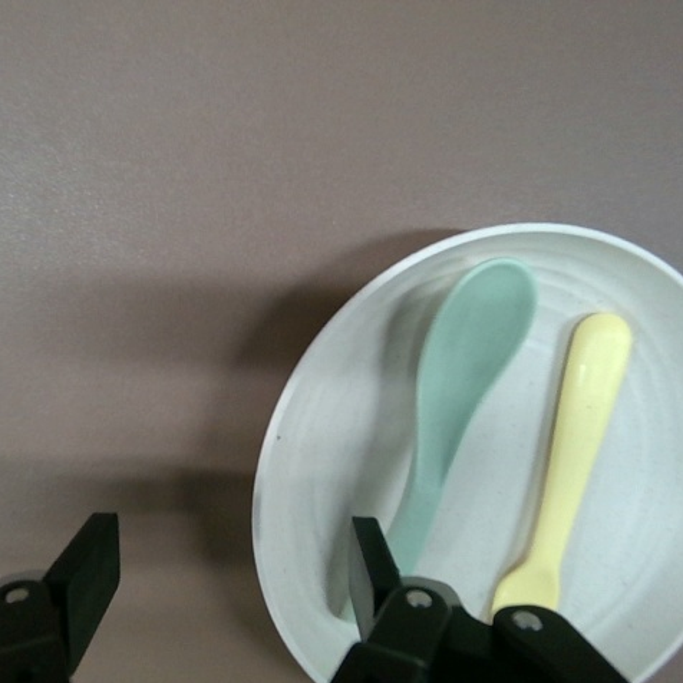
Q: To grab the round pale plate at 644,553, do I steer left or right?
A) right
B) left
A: A
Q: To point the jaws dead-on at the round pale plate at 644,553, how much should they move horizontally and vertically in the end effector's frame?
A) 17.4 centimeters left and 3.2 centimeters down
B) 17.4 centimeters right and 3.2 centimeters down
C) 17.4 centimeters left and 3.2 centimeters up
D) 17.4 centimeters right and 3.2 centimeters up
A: B
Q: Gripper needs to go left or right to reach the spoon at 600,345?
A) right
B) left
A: A
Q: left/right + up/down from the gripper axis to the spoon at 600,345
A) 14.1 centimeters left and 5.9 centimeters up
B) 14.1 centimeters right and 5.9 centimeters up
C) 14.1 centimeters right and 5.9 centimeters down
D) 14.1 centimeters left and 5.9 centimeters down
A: B
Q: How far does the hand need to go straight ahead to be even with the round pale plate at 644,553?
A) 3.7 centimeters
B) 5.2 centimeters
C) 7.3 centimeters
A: C
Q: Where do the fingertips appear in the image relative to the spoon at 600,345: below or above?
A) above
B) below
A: B
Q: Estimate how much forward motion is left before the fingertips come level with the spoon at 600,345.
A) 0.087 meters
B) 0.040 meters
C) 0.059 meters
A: C
